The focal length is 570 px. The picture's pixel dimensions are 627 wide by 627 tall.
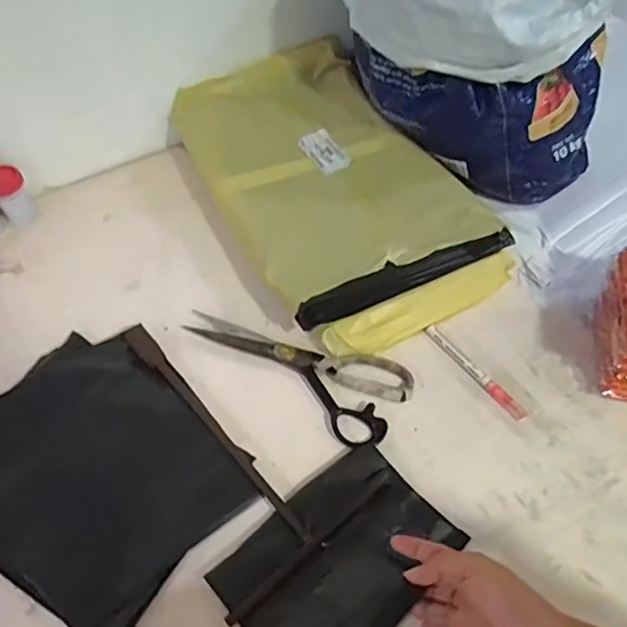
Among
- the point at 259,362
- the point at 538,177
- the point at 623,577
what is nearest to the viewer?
the point at 623,577

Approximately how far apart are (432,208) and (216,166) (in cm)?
26.6

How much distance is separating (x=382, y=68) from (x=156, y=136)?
0.33m

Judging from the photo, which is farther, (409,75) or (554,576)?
(409,75)

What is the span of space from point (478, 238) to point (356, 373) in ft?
0.66

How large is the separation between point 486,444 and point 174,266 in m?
0.41

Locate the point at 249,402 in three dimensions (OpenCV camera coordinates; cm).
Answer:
(-6.5, 9.1, 58.3)

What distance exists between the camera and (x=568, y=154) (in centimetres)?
67.6

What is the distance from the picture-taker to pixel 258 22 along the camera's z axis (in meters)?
0.77

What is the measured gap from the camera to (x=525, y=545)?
1.643 feet

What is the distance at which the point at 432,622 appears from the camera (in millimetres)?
452

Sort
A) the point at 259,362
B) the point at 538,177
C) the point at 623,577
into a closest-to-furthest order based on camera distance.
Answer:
the point at 623,577, the point at 259,362, the point at 538,177

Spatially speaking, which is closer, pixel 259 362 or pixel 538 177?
pixel 259 362

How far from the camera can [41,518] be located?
0.52m

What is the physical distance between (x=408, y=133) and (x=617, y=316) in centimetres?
31.8

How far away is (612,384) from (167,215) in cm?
55.4

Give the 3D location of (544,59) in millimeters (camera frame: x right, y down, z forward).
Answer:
(235, -258, 583)

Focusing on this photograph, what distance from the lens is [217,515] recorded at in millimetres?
523

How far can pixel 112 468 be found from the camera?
55.0 centimetres

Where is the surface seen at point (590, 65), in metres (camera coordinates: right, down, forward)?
(0.320, -0.286, 0.661)

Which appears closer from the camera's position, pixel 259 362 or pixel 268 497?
pixel 268 497

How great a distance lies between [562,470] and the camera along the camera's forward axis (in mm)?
539

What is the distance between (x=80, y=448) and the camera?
1.837 feet
